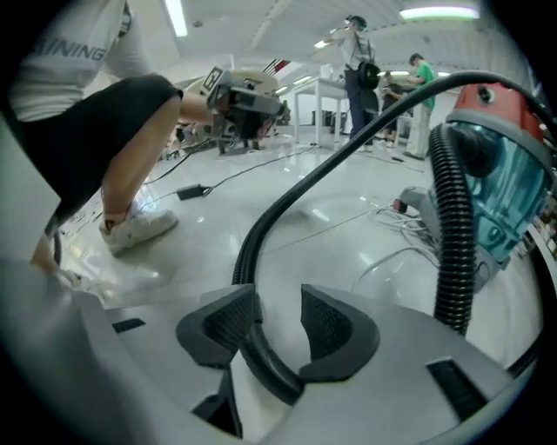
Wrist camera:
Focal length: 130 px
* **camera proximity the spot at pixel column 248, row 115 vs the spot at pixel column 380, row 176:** The spot at pixel column 248, row 115.
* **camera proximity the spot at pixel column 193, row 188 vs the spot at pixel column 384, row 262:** The spot at pixel column 384, row 262.
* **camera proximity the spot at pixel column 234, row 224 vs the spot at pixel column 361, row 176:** The spot at pixel column 234, row 224.
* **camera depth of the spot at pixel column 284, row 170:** 70.5cm.
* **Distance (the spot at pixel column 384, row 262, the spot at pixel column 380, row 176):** 65.1cm.
